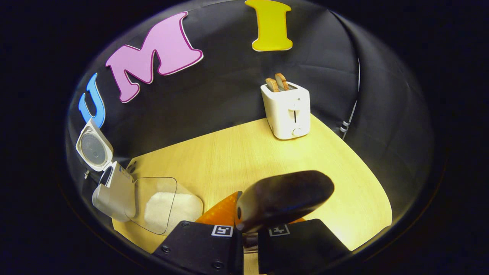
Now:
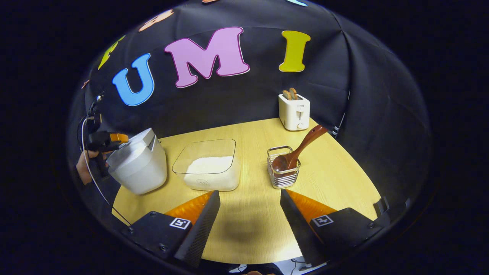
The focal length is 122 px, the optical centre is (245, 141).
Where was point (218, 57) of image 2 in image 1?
[156, 52]
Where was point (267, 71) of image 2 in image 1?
[237, 54]
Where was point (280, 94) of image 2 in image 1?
[263, 85]
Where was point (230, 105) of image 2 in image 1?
[193, 112]
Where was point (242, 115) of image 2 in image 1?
[212, 122]
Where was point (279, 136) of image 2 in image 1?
[265, 150]
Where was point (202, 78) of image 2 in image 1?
[144, 84]
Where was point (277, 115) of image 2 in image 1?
[263, 115]
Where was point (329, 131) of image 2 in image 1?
[335, 128]
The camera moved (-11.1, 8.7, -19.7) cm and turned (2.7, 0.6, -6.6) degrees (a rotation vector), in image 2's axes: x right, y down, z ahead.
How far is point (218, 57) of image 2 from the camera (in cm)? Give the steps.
Match in image 1: (156, 52)
Lens distortion: too large to triangulate
Estimated depth ≈ 40.2 cm
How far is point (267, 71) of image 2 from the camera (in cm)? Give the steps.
Match in image 1: (237, 54)
Lens distortion: too large to triangulate
Estimated depth ≈ 51.0 cm
